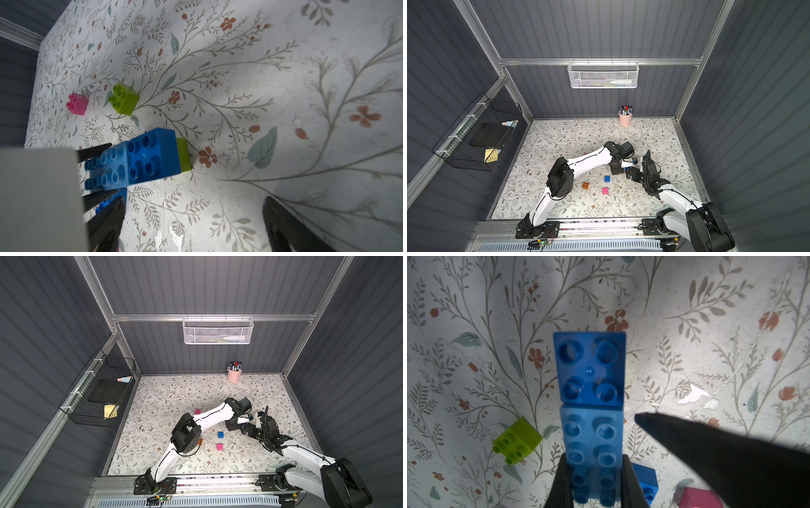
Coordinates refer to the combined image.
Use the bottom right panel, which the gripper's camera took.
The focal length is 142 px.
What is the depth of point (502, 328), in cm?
12.2
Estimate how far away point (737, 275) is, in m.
0.092
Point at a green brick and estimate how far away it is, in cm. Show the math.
Position in the image: (517, 441)
Endpoints: (505, 430), (527, 455)
Size in pixels = √((527 - 505)² + (455 - 430)²) = 33 px
True size ≈ 3.1 cm
Distance = focal length × true size / size in pixels = 142 × 3.1 / 33 = 13.3 cm
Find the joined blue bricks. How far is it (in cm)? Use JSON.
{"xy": [592, 391], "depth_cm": 6.6}
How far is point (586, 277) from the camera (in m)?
0.102
